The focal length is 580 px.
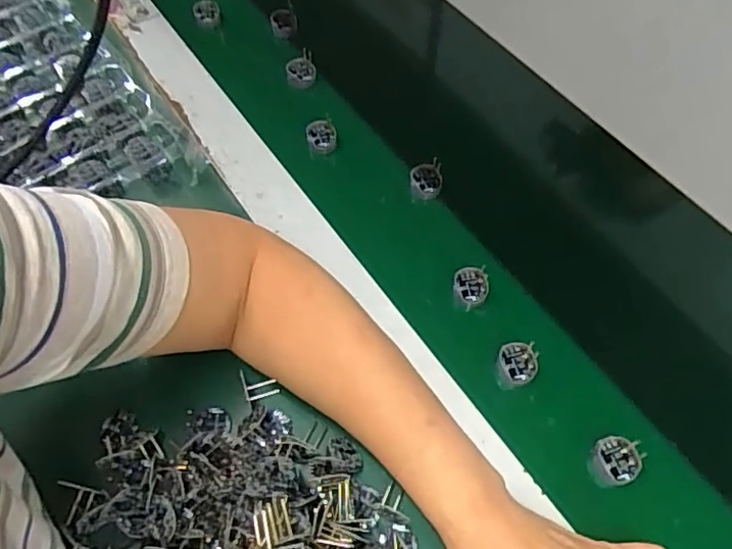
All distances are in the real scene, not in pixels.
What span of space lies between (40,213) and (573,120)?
2.694 ft

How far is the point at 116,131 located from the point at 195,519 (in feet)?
1.048

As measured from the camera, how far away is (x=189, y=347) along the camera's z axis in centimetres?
37.9

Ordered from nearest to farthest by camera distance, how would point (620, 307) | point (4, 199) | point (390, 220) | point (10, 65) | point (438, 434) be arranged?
point (4, 199) < point (438, 434) < point (390, 220) < point (10, 65) < point (620, 307)

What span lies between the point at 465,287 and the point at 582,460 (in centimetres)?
14.8

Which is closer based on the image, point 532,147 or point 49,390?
point 49,390

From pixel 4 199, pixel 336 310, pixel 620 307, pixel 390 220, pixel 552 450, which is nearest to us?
pixel 4 199

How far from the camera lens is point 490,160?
1.145 m

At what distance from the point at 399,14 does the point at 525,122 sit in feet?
0.999

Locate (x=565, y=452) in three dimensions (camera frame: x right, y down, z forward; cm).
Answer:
(14.1, 12.6, 40.7)

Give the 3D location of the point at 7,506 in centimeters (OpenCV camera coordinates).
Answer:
(-15.5, 10.1, 26.3)

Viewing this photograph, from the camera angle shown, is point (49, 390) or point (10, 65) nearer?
point (10, 65)

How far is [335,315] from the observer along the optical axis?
1.170ft

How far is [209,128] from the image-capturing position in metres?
0.532

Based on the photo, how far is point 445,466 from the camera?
31.5 centimetres

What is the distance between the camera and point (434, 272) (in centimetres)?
46.5

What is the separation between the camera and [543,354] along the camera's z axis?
42.8 cm

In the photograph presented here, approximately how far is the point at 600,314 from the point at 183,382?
543 millimetres

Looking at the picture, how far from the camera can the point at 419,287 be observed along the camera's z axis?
0.468 meters

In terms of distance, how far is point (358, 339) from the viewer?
35.5 cm

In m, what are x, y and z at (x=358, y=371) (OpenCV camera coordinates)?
(-0.004, 0.057, 0.341)

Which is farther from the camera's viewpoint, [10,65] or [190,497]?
[10,65]

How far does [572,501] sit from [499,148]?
2.568 ft
